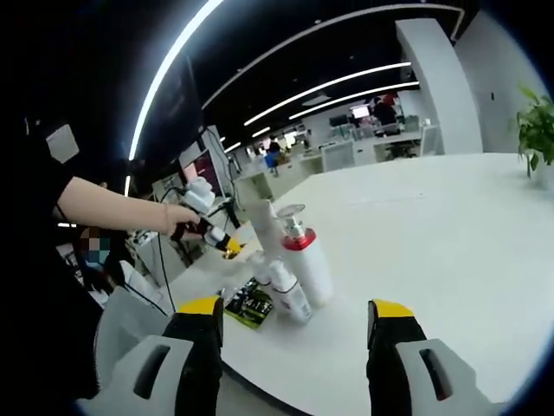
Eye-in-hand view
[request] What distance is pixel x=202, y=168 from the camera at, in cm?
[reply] About 78.4 cm.
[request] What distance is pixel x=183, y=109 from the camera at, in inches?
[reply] 22.4 in from the camera.
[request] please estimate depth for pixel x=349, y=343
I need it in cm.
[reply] I'd estimate 18.7 cm.
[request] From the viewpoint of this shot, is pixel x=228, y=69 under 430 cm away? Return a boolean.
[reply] True
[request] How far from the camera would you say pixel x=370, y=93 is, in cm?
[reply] The depth is 423.4 cm.
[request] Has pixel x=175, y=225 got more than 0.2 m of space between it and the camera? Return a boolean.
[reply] True
